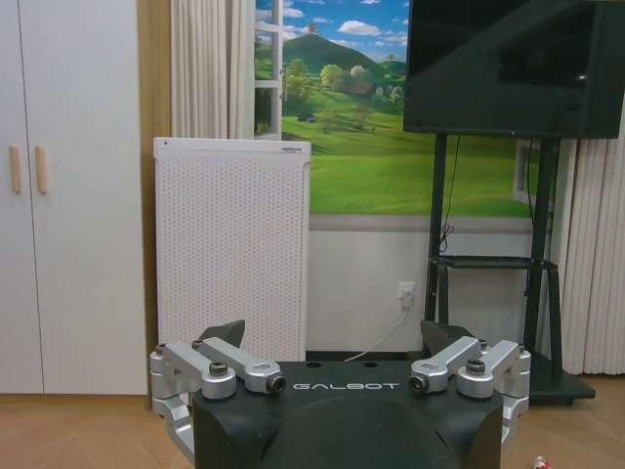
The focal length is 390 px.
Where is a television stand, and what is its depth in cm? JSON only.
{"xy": [534, 303], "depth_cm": 187.9}
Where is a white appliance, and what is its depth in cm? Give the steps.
Position in the image: (232, 244)
Opposite edges: (156, 248), (307, 250)
Size in the image = √((307 - 156)² + (250 - 248)²) = 151 px
Real size ≈ 54.8 cm
Depth = focal length · real size / size in the image = 390 · 54.8 / 151 = 141.5 cm
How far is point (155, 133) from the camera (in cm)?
151.8
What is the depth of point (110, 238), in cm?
142.2
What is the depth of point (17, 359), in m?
1.488
